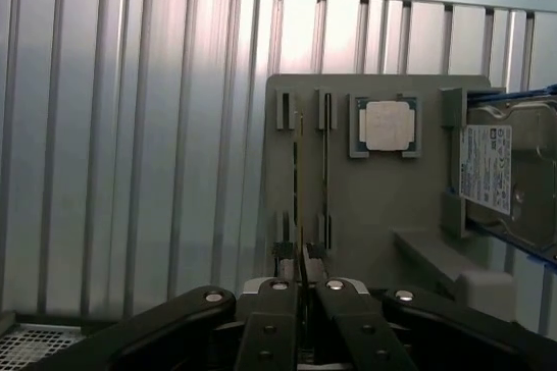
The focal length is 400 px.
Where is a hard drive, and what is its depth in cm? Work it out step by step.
Pixel: (541, 207)
Opposite edges: (532, 97), (532, 253)
Size in the image = 253 - 97 = 156 px
Actual size: about 9.9 cm
Distance from the camera = focal length * actual size / size in the image = 400 * 9.9 / 156 = 25.4 cm
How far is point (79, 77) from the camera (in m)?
0.36
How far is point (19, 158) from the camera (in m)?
0.36
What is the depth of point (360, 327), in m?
0.08
